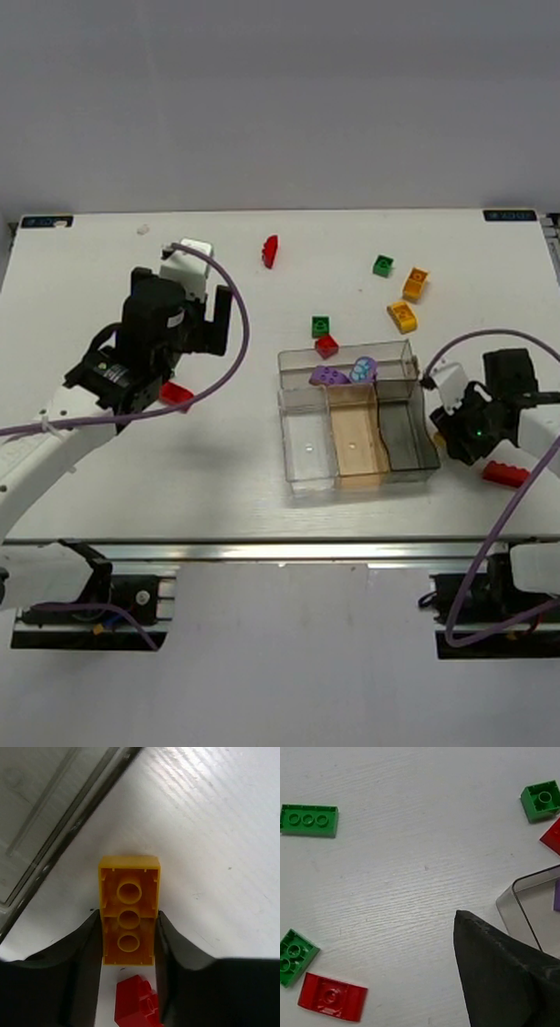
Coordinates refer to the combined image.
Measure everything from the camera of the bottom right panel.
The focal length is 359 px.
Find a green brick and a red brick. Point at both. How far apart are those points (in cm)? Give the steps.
Green brick: at (292, 958), depth ≈ 35.2 cm
Red brick: at (332, 995), depth ≈ 33.9 cm
Offset in the image plane ≈ 5.2 cm
Depth offset = 35.2 − 33.9 = 1.3 cm
Distance = √(offset in the image plane² + depth offset²) = √(5.2² + 1.3²) = 5.4 cm
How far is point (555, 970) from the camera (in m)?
0.083
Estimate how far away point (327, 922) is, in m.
0.373
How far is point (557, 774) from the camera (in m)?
0.396
